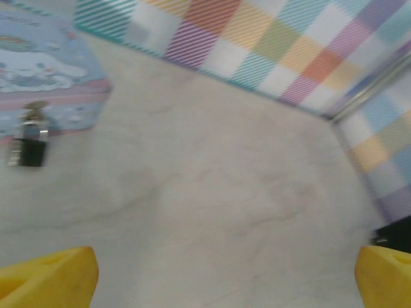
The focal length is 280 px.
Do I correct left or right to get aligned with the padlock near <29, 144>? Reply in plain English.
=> With the gripper as reference, the padlock near <29, 144> sits to the left.
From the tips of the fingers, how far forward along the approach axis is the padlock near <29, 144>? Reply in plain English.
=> Depth-wise, along the approach, the padlock near <29, 144> lies in front of the fingers by 20.3 centimetres.
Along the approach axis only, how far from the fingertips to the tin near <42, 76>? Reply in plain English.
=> The tin near <42, 76> lies ahead of the gripper tips, along the gripper axis, by 23.4 centimetres.
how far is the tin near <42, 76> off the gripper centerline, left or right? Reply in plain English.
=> With respect to the gripper tips, the lateral displacement of the tin near <42, 76> is 19.3 centimetres left.
